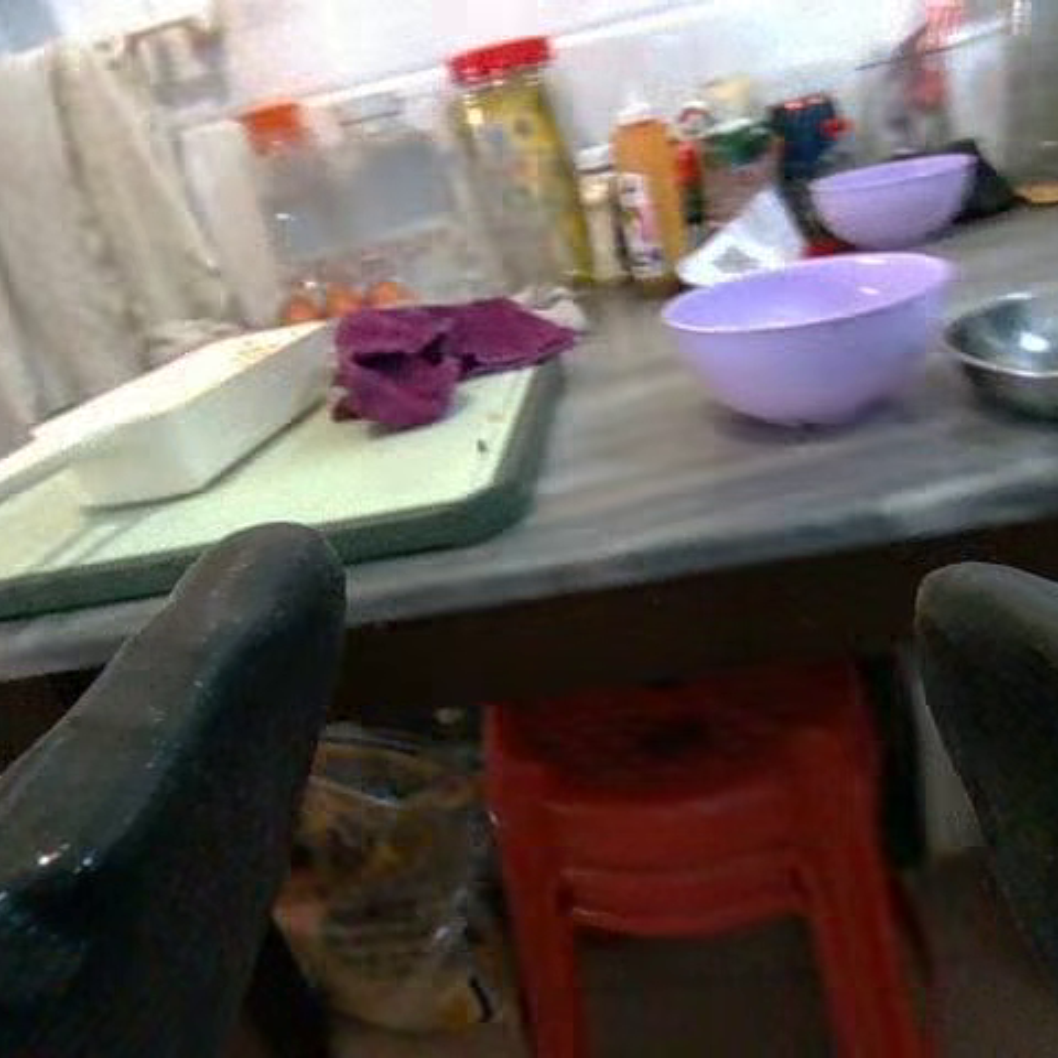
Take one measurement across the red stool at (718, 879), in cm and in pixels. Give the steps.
True size: about 28.1 cm
Edges: (510, 907), (883, 857)
Apparent size = sqrt((883 - 510)^2 + (907 - 857)^2) = 376 px
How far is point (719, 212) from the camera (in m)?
0.84
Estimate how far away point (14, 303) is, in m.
0.99
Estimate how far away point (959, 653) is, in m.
0.09
